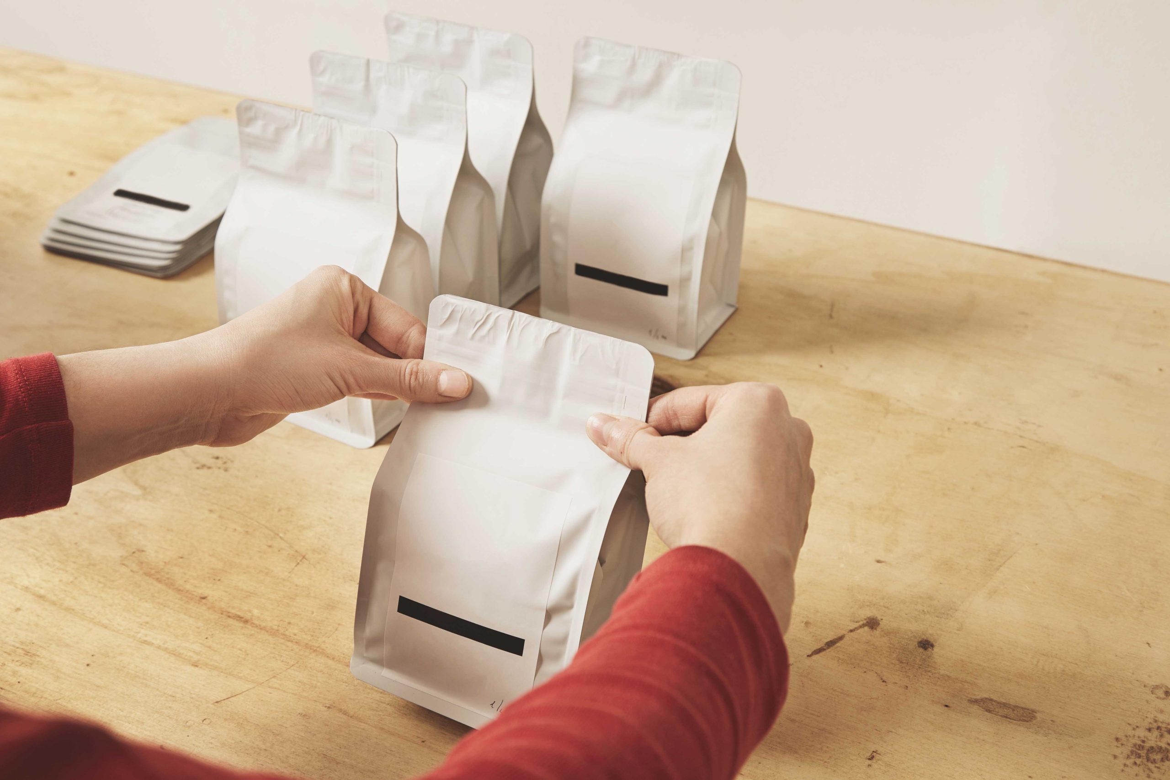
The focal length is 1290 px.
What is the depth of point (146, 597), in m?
0.626
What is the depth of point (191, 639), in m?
0.602
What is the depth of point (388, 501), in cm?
55.1
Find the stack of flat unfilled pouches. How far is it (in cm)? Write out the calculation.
Location: (153, 204)
Opposite edges: (65, 255), (237, 147)
Apparent size = √((237 - 65)² + (255 - 147)²) = 203 px
Actual size ≈ 15.0 cm
Depth = focal length · actual size / apparent size = 1290 · 15.0 / 203 = 95.3 cm
